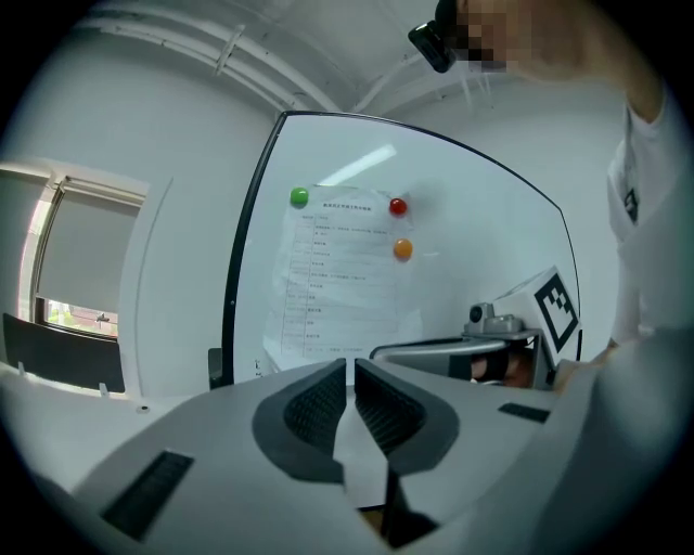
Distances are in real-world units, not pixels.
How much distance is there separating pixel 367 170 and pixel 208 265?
0.605 m

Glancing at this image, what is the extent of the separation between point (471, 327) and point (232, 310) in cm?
30.3

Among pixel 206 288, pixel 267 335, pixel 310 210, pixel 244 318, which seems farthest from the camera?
pixel 206 288

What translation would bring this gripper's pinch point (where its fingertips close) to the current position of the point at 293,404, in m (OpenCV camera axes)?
(-0.029, -0.003, -0.056)

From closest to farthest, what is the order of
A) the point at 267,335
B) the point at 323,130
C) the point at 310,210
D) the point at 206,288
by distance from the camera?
the point at 267,335 < the point at 310,210 < the point at 323,130 < the point at 206,288

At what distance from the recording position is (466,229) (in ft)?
0.892

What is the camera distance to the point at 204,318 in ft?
1.480

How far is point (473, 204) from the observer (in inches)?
11.36

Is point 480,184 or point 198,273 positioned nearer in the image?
point 480,184

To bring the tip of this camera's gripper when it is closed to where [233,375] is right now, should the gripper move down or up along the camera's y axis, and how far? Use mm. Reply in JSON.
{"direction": "down", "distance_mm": 90}

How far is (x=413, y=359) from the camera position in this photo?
0.354ft

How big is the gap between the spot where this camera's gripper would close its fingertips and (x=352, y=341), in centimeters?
9.6

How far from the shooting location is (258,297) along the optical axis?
0.695 feet

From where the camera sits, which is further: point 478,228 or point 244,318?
point 478,228

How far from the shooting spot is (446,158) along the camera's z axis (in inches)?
12.18

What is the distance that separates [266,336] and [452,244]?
1.063 feet

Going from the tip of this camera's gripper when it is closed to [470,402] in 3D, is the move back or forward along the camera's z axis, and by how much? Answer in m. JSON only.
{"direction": "back", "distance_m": 0.067}

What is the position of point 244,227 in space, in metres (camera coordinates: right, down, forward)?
(-0.162, -0.080, 0.228)

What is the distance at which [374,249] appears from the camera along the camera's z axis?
24.2cm

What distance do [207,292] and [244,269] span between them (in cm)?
43.1

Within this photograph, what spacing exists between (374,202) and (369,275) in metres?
0.128

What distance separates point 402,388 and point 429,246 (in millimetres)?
244

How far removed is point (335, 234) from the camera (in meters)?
0.240

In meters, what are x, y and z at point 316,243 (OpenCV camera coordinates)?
(-0.045, -0.050, 0.233)

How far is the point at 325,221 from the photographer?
0.795 ft

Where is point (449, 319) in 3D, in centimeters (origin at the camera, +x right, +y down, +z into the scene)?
(16.4, 6.7, 23.5)

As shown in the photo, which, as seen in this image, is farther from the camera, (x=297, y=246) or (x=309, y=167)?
(x=309, y=167)
